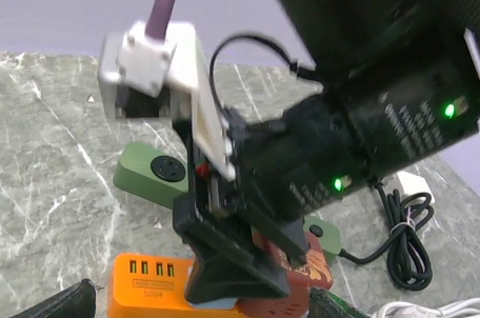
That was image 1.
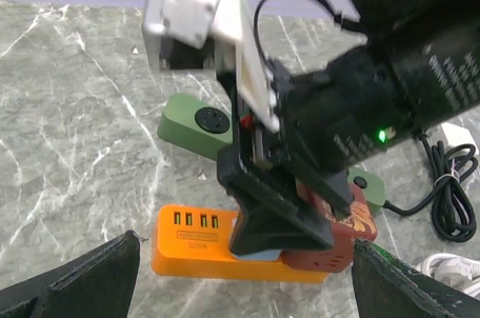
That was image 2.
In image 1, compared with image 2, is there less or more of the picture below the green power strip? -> Less.
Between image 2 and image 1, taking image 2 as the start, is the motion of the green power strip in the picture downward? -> Yes.
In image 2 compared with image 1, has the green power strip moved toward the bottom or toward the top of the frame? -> Toward the top.
